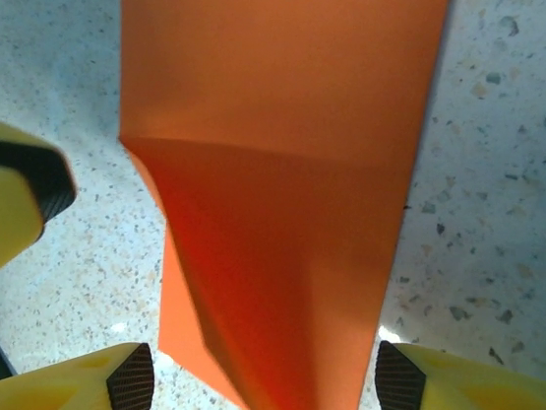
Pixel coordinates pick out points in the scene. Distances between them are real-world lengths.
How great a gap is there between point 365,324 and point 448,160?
5.0 cm

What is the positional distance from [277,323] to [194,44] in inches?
4.01

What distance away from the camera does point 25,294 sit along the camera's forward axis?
10.41 inches

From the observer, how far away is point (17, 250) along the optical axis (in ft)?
0.244

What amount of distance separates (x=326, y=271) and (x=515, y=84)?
0.065m

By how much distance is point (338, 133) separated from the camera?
0.356 feet

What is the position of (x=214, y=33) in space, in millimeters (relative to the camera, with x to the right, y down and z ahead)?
(-20, -59, 133)

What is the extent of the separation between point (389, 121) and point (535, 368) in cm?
6.6

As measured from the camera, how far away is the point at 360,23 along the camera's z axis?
0.103 meters

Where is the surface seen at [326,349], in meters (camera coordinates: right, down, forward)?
(0.016, 0.044, 0.116)

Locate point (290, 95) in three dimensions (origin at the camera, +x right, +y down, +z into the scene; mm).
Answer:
(5, -33, 116)

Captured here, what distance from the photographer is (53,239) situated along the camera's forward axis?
0.227 metres

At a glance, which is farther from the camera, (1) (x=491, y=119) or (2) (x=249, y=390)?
(2) (x=249, y=390)

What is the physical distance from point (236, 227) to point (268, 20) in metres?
0.065

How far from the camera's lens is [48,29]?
20.5 cm

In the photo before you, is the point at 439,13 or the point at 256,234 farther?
the point at 256,234

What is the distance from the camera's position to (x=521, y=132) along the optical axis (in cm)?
8.4

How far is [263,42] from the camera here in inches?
4.80

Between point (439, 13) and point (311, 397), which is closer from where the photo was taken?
point (439, 13)

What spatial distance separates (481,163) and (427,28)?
0.034m

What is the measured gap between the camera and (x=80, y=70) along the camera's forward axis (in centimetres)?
19.0
